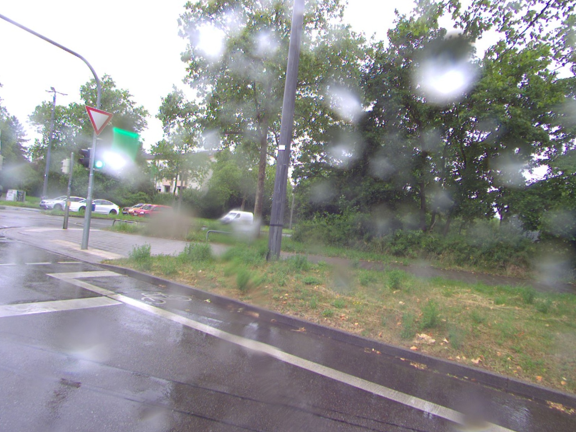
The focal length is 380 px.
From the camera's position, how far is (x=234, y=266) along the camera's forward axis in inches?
340

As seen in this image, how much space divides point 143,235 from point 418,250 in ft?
39.0

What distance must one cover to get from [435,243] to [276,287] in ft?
31.6

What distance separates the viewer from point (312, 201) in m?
30.2

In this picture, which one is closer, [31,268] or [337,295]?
[337,295]

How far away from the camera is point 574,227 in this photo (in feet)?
40.8

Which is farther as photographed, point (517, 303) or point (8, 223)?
point (8, 223)

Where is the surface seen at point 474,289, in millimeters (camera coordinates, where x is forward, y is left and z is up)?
(8211, -4109, -1550)

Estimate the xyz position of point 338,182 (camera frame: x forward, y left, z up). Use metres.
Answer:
(33.56, -4.50, 2.83)

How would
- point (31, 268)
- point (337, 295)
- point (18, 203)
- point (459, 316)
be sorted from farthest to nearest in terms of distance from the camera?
point (18, 203) > point (31, 268) > point (337, 295) > point (459, 316)

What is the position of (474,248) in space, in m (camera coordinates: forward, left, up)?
(14.01, -6.99, -1.18)

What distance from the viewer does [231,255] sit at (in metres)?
9.89

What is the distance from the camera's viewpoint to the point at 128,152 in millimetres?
43563

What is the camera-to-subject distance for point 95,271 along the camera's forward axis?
823 cm

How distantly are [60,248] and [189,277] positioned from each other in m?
5.33

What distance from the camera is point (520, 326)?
5.93m

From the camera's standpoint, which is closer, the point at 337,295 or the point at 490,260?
the point at 337,295

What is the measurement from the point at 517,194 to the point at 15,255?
1616cm

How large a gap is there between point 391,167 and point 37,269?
13.6 metres

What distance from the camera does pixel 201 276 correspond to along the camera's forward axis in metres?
8.08

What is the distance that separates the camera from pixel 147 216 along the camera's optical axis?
3726 centimetres

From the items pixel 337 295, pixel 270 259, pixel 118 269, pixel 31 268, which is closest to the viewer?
pixel 337 295

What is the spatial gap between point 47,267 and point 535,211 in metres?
15.4
